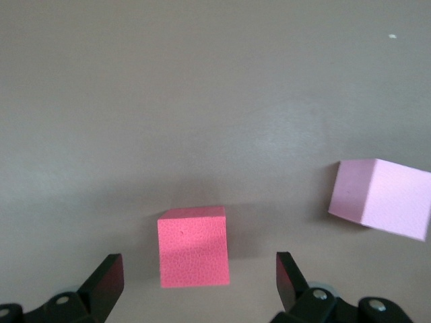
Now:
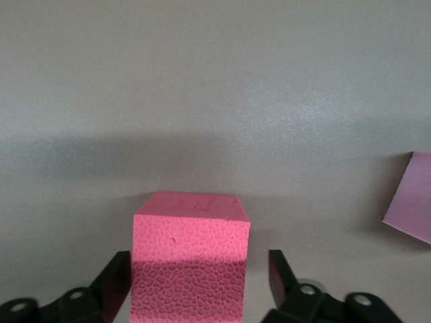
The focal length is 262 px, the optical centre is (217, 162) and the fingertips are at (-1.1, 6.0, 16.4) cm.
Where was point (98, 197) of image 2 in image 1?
[132, 217]
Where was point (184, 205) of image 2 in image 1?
[187, 213]
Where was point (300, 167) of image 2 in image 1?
[264, 181]
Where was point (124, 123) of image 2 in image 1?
[144, 167]
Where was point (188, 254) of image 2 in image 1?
[191, 240]
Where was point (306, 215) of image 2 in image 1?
[272, 214]
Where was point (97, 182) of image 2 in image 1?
[130, 207]
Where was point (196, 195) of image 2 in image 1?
[195, 208]
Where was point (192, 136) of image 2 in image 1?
[189, 170]
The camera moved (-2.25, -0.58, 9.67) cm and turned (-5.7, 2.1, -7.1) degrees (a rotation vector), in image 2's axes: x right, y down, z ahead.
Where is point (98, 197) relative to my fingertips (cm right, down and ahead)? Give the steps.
In image 1: (132, 217)
Lens distortion: small
Corrected for the turn = (132, 217) rotated by (5.7, -2.1, 7.1) degrees = (118, 179)
Disparity in x = 118 - 98 = 20 px
Pixels from centre = 118 - 217 = -99 px
Depth = (focal length × move right - pixels from centre × move ahead) / disparity = (262 × (-2.25) - (-99) × 9.67) / 20 = (-589.5 - (-957.33)) / 20 = 367.83 / 20 = 18.4 cm
Right of the camera = (x - centre x) × depth / focal length = (98 - 217) × 18.4 / 262 = -8.4 cm
Down from the camera = (y - centre y) × depth / focal length = (197 - 162) × 18.4 / 262 = 2.5 cm
Offset = (right, down, depth) - fingertips = (-8.4, 2.5, 18.4) - (-1.1, 6.0, 16.4) = (-7.3, -3.5, 2.0) cm
Would closing now pinch that exact spot? no
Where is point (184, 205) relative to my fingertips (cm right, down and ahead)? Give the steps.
In image 1: (187, 213)
Lens distortion: small
Corrected for the turn = (187, 213) rotated by (5.7, -2.1, 7.1) degrees = (173, 182)
Disparity in y = 182 - 205 = -23 px
Pixels from centre = 182 - 162 = 20 px
Depth = (focal length × move down - pixels from centre × move ahead) / disparity = (262 × (-0.58) - 20 × 9.67) / (-23) = (-151.96 - 193.4) / (-23) = -345.36 / (-23) = 15.0 cm
Right of the camera = (x - centre x) × depth / focal length = (184 - 217) × 15.0 / 262 = -1.9 cm
Down from the camera = (y - centre y) × depth / focal length = (205 - 162) × 15.0 / 262 = 2.5 cm
Offset = (right, down, depth) - fingertips = (-1.9, 2.5, 15.0) - (-1.1, 6.0, 16.4) = (-0.8, -3.5, -1.4) cm
Would closing now pinch that exact spot? no
